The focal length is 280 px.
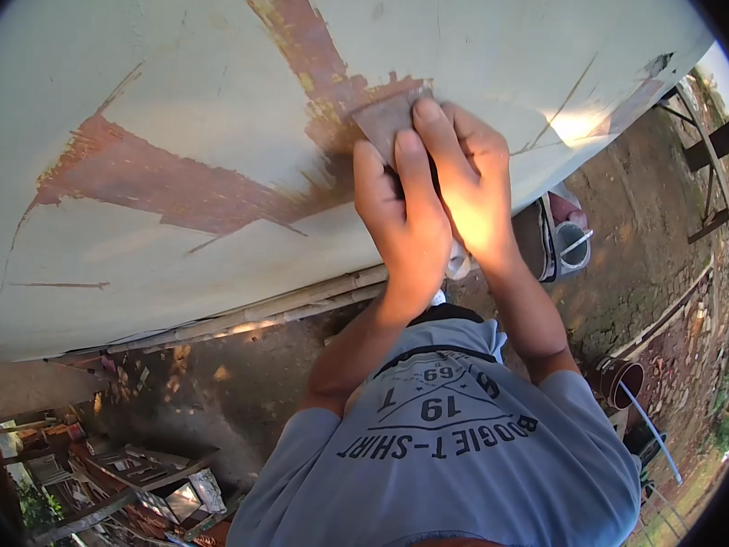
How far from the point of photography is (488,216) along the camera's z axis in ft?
0.609

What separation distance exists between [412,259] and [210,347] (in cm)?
215.6

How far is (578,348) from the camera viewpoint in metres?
1.441

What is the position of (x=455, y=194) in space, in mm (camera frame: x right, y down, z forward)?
(63, -53, 180)

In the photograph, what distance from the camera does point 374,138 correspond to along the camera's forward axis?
0.174 meters

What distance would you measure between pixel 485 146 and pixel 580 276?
1954 mm

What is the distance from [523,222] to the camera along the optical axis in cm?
82.5

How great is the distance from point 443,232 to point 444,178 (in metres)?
0.038

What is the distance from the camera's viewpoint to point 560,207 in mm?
1027

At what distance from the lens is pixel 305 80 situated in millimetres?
125

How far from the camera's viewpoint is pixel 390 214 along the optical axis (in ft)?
0.621

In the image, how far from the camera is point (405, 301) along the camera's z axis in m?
0.227

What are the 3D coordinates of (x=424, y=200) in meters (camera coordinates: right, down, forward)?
(0.041, -0.049, 0.181)

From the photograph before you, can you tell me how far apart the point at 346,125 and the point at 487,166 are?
0.105 m

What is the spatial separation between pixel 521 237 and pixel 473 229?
81.5cm

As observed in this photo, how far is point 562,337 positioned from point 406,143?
1.018 ft

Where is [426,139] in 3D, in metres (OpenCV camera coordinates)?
(0.042, -0.089, 0.170)

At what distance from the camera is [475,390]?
32.7 cm
